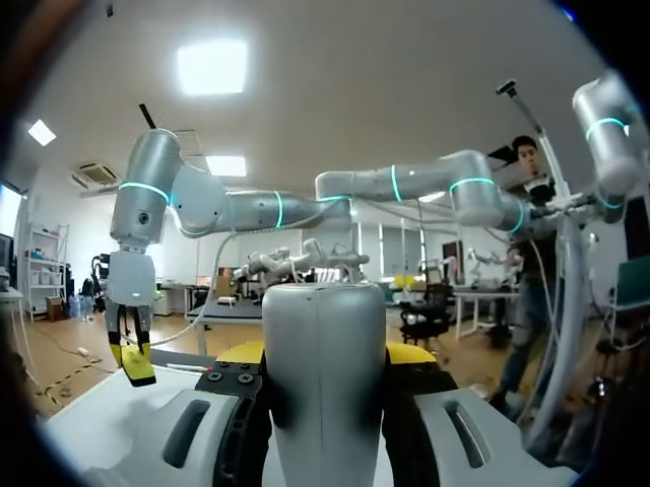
**Can you estimate how far pixel (382, 263) is from pixel (453, 111)? (Unit: feet)**
It comes to 12.0 feet.

**how much farther is pixel (225, 284) compared to pixel (210, 311)
(Unit: feet)**
Around 2.4 feet deeper.

**Give the depth of pixel (464, 106) relative to the camera. (Unit: feet)**
5.0 feet, roughly.

